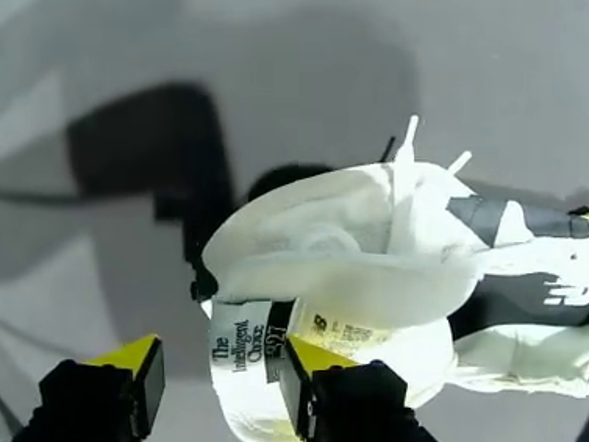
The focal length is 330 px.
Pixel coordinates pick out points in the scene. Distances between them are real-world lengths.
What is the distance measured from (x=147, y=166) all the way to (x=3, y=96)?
0.16 meters

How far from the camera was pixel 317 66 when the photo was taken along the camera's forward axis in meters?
0.18

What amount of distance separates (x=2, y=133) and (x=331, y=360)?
28.6 cm

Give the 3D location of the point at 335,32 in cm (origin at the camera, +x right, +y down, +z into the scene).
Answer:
(2.9, -11.3, 17.7)

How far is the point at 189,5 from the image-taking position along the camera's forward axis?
0.572 feet

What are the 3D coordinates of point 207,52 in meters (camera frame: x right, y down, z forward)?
(-0.050, -0.104, 0.179)

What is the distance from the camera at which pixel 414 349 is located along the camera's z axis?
0.408 ft

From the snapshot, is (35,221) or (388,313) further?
(35,221)

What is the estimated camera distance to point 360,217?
153mm

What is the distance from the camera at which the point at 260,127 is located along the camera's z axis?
0.18 meters

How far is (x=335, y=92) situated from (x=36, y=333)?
0.29 meters

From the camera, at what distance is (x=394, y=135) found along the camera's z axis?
184 mm

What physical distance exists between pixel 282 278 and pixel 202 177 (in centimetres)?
9.6

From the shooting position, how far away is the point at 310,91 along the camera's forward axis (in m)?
0.18

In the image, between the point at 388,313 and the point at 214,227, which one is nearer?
the point at 388,313

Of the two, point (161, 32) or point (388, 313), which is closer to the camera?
point (388, 313)

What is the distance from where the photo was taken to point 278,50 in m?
0.18
